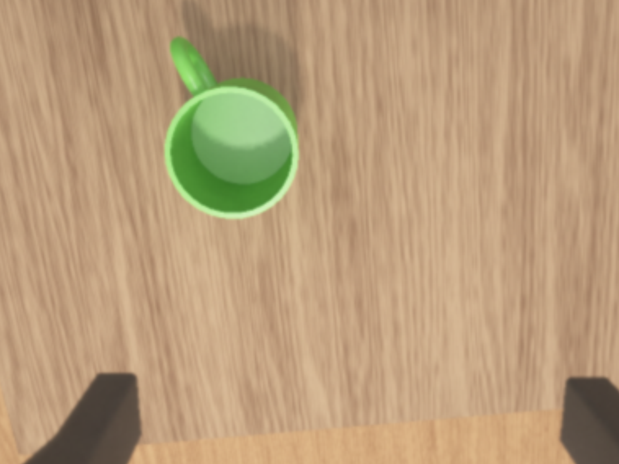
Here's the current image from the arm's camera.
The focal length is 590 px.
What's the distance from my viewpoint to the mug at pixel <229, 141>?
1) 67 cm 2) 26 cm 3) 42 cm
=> 3) 42 cm
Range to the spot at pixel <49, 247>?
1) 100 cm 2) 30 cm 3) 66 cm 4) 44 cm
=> 4) 44 cm
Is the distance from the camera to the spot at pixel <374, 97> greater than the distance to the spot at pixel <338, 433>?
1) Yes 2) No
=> 2) No
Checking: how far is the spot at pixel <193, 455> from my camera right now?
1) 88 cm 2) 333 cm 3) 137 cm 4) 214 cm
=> 3) 137 cm
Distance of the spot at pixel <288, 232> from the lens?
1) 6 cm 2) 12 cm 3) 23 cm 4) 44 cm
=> 4) 44 cm
